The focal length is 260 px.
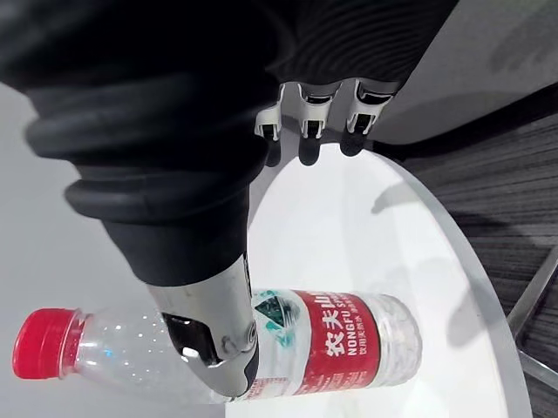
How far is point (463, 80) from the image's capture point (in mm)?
487

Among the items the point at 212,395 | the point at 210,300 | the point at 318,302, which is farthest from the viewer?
the point at 318,302

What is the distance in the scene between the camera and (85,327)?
0.419 feet

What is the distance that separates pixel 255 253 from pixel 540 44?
0.555 m

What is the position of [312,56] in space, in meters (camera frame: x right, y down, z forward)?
(0.010, -0.042, 0.069)

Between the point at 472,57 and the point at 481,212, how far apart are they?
392 mm

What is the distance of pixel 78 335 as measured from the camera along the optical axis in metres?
0.125

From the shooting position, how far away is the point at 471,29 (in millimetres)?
385

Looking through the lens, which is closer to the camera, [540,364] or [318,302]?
[318,302]

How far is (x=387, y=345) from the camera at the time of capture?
0.162m

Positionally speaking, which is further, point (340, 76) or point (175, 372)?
point (175, 372)

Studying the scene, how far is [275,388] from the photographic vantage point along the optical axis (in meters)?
0.145

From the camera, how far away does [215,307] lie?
62mm

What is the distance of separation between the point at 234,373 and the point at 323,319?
94 mm

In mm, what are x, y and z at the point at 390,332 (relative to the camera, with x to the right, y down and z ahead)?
(72, 71, 164)

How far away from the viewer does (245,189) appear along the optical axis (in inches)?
2.26

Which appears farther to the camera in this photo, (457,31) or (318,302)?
(457,31)

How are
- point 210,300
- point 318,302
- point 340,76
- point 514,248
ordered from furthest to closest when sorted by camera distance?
1. point 514,248
2. point 318,302
3. point 340,76
4. point 210,300

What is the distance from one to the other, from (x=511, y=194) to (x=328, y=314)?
69.1cm

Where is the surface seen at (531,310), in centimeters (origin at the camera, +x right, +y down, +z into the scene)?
(51.4, 18.7, 52.3)

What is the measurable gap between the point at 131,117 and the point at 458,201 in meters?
0.860

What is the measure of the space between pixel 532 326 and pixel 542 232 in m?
0.193

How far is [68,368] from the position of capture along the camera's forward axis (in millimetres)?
121
